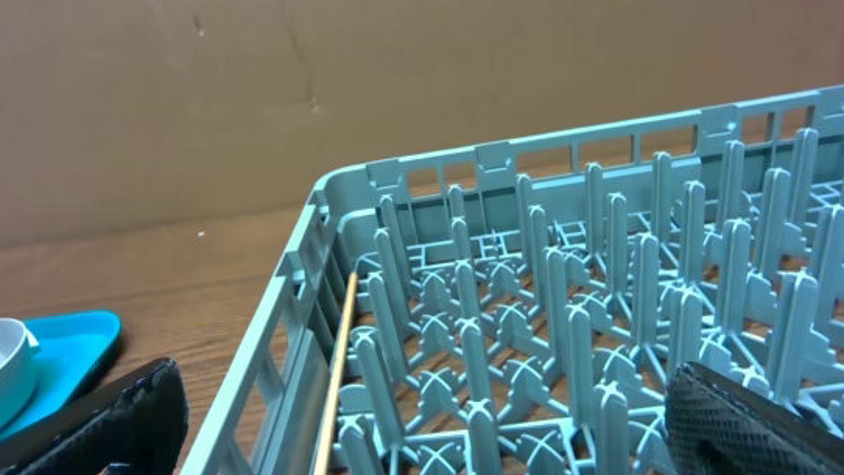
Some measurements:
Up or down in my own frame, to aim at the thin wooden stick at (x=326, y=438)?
down
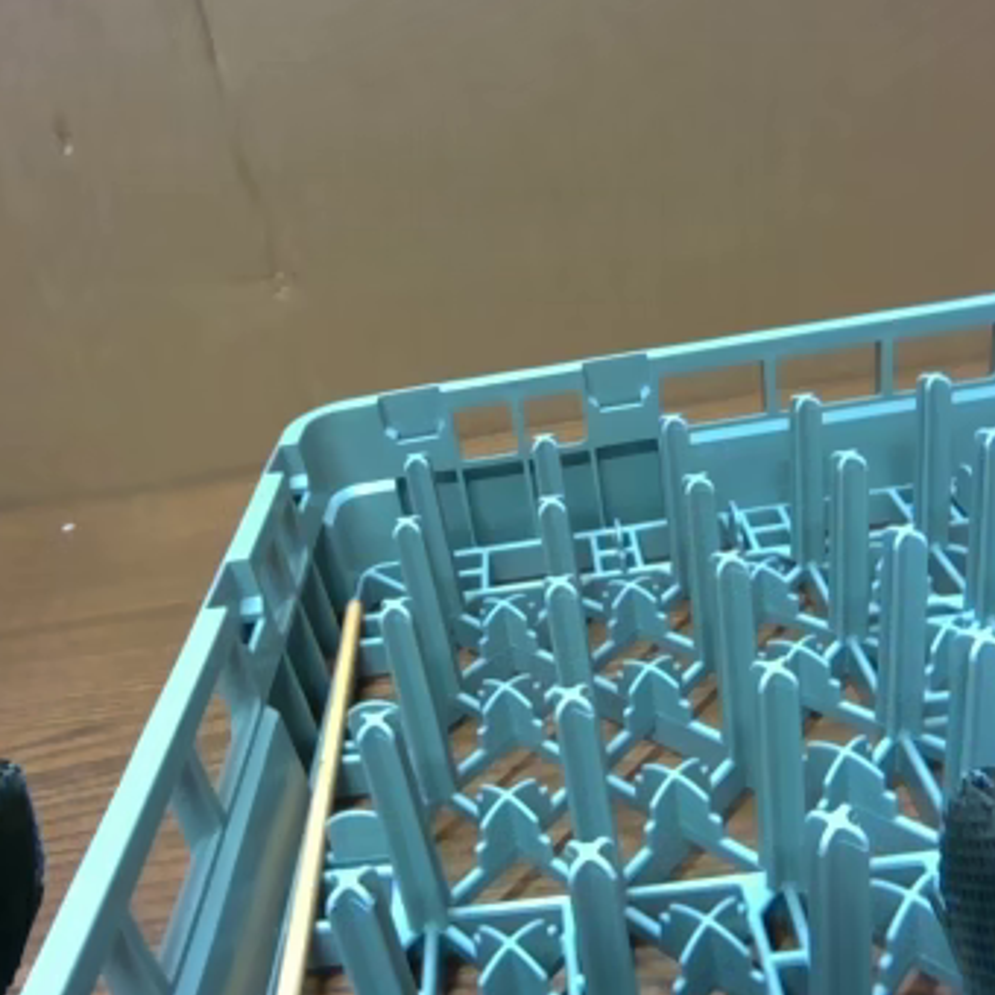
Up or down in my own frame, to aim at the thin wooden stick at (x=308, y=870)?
down
